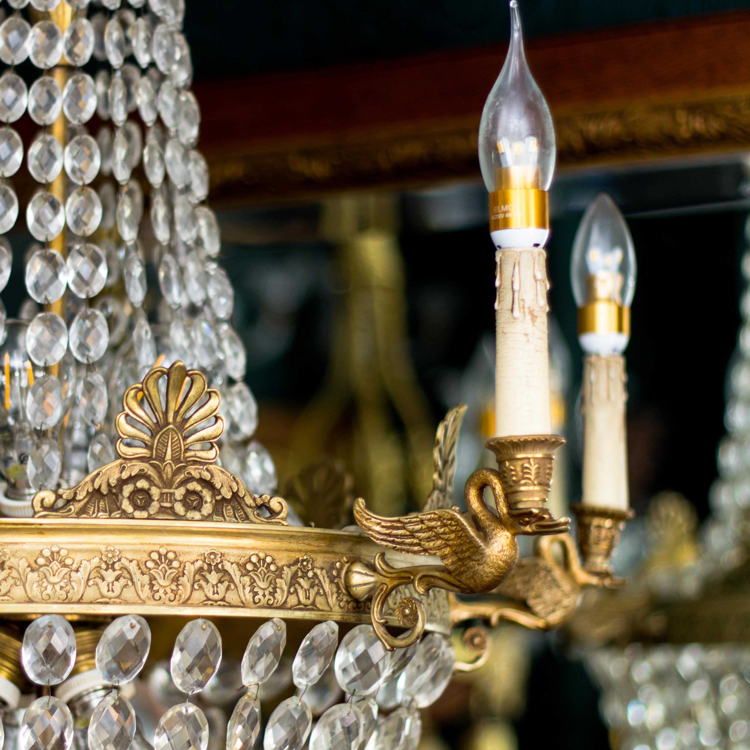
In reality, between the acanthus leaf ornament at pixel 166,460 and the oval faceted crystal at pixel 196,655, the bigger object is the acanthus leaf ornament.
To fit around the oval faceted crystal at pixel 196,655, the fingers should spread 0.9 inches.
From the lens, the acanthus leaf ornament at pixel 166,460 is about 44.3 inches away.
